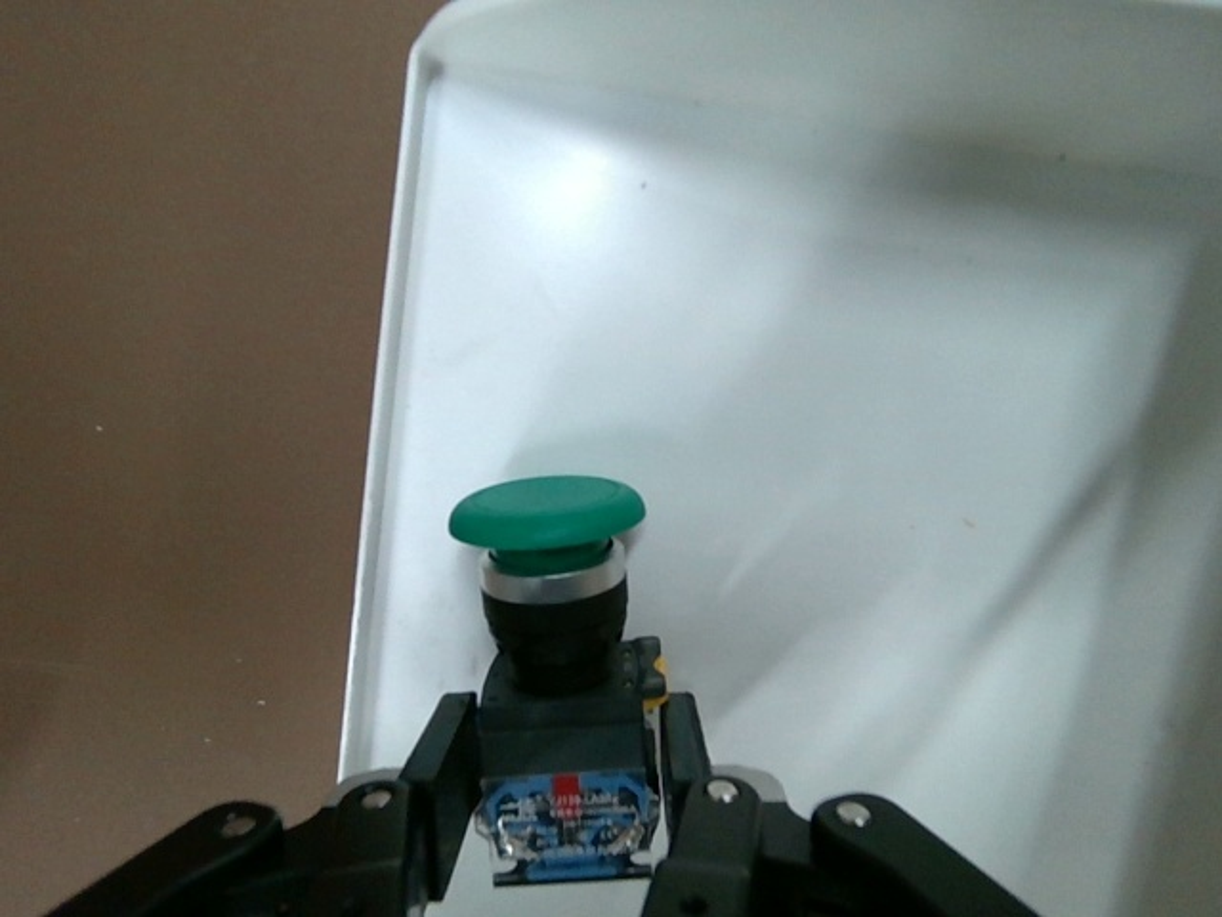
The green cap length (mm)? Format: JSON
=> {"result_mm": 37}
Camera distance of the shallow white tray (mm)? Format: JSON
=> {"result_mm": 193}
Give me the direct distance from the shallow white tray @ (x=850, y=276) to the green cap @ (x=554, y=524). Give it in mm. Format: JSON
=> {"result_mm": 107}
